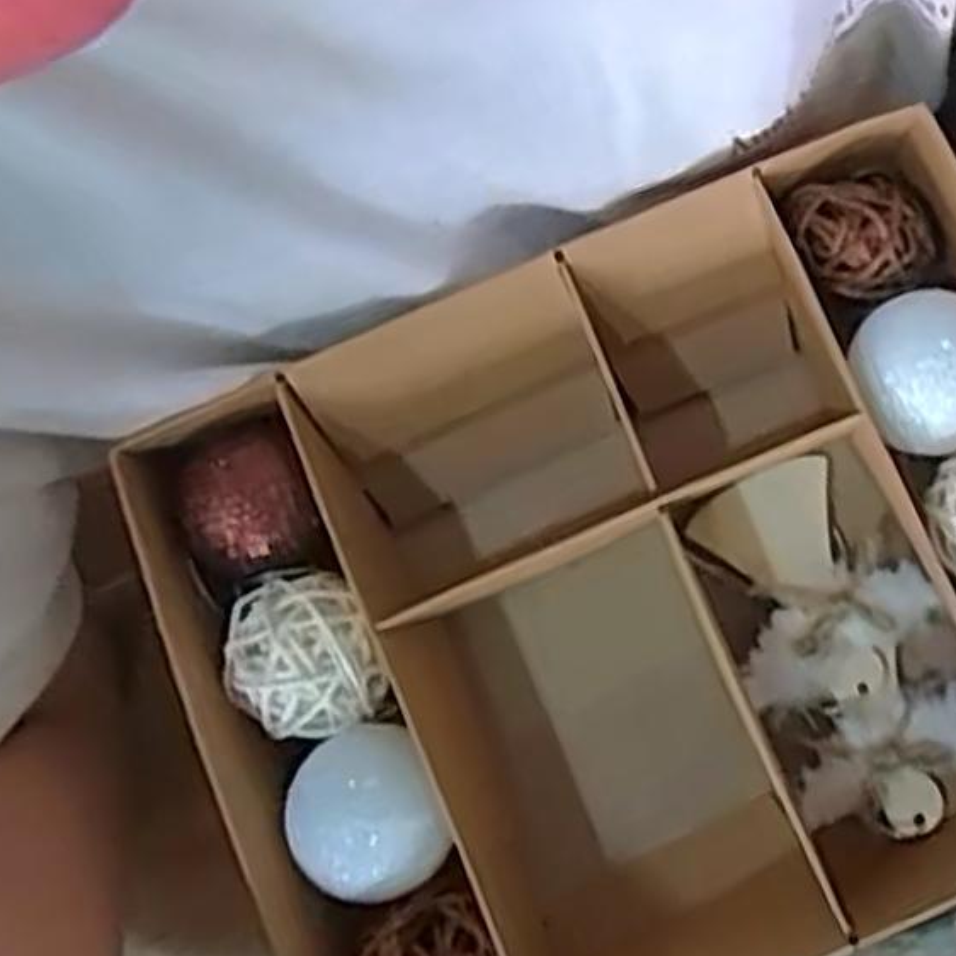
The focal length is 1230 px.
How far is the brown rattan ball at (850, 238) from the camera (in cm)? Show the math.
Edge pixels: (788, 233), (938, 234)
Actual size ≈ 3.7 cm
Size in pixels = √((938 - 788)² + (234 - 233)²) = 150 px
Distance = focal length · actual size / size in pixels = 1230 · 3.7 / 150 = 30.3 cm
